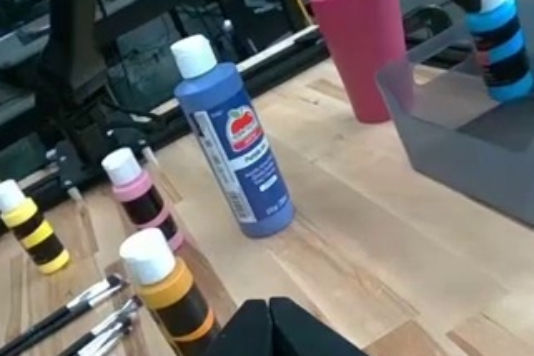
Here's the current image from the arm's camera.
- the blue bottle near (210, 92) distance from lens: 15 inches
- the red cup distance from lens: 18 inches
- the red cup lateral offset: right 4 inches
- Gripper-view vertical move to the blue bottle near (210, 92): up
